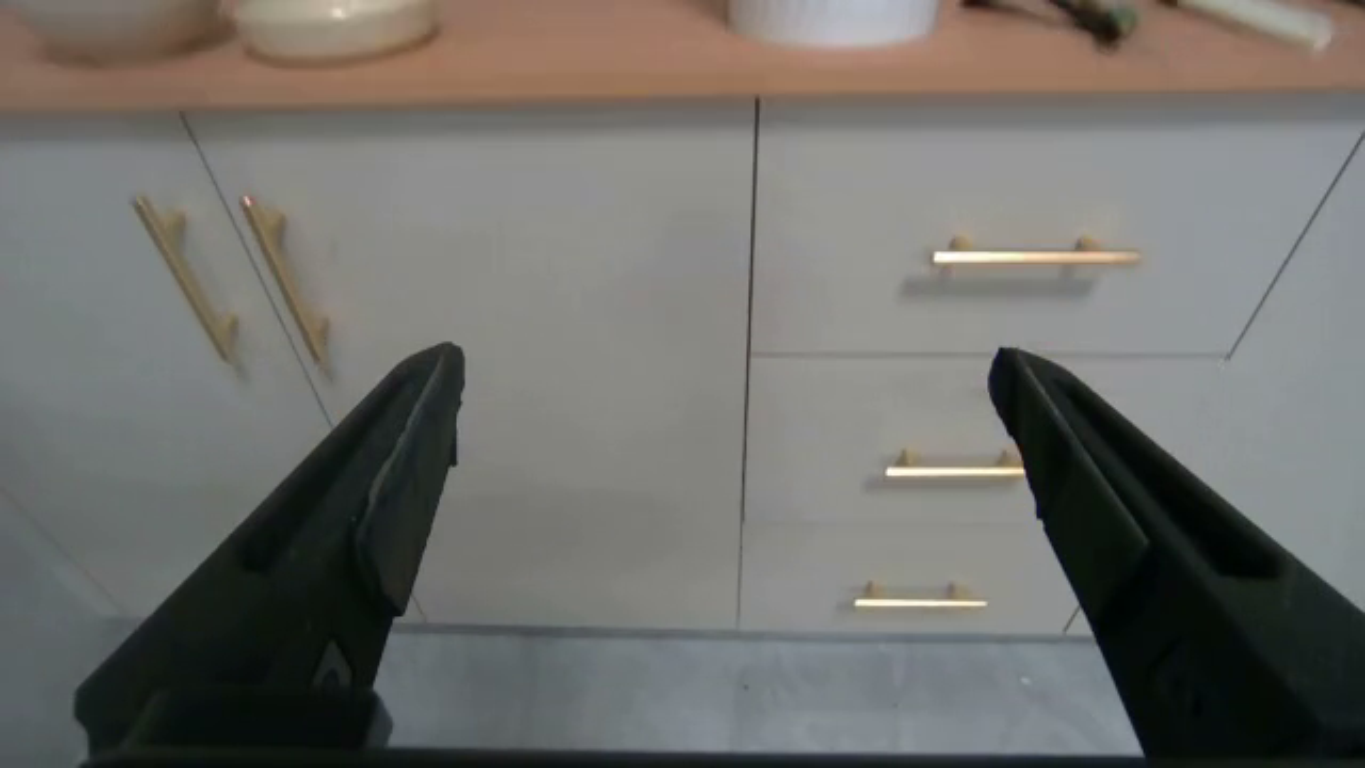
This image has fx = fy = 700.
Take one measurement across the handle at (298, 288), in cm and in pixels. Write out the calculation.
True size ≈ 12.5 cm
Opposite edges: (257, 200), (327, 351)
Size in the image = sqrt((327 - 257)^2 + (351 - 200)^2) = 166 px
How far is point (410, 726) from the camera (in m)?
0.878
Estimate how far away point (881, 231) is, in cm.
46.3
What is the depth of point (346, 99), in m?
0.406
